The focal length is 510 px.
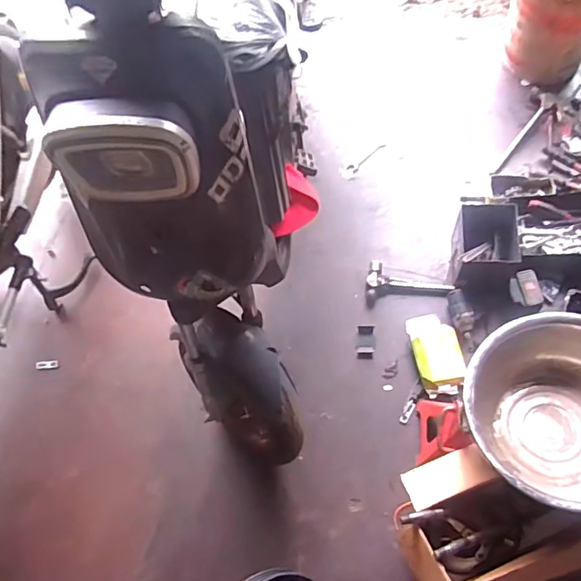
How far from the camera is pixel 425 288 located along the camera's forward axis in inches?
58.14

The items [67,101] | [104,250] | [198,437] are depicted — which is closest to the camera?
[67,101]

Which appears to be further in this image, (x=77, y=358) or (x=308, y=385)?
(x=77, y=358)

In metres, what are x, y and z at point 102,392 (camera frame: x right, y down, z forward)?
(-0.570, 0.326, 1.605)

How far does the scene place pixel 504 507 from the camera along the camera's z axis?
1.10 metres

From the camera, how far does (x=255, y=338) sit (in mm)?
1098

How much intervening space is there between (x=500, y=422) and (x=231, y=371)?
62.5 centimetres

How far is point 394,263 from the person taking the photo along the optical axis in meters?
1.58

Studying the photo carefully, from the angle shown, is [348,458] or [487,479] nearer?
[487,479]

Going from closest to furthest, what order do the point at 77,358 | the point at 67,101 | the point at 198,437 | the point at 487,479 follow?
the point at 67,101, the point at 487,479, the point at 198,437, the point at 77,358

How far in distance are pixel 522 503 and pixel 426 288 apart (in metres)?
0.64

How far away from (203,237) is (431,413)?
2.638 feet

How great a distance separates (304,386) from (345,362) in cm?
14.0

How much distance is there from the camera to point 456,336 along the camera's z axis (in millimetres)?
1320

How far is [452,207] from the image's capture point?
161.0 cm

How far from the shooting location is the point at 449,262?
5.006 ft

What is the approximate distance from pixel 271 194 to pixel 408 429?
0.69 m

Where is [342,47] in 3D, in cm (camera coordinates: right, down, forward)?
(20.7, -84.8, 209.4)

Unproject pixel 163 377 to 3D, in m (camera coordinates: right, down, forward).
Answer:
(-0.369, 0.270, 1.538)

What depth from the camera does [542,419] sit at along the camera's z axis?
1.11 m

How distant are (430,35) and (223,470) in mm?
1727

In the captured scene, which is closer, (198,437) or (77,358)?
(198,437)

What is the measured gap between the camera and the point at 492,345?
3.523 feet
